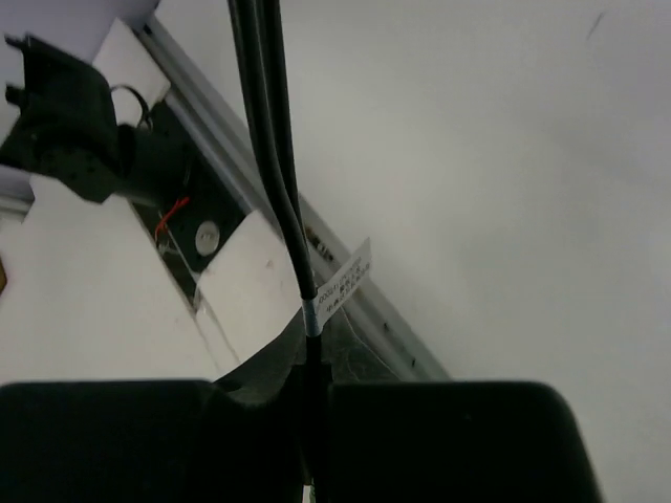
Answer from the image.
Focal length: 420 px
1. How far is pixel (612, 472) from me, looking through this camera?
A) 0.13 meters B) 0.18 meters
B
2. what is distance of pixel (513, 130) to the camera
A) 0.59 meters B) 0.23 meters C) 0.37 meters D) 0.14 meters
B
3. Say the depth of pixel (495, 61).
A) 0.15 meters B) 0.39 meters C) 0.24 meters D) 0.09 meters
C
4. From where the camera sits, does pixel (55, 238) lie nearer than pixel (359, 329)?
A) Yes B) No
B
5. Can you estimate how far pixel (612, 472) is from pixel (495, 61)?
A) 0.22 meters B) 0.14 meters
A
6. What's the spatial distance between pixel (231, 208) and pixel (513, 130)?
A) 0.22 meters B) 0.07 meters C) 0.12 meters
A
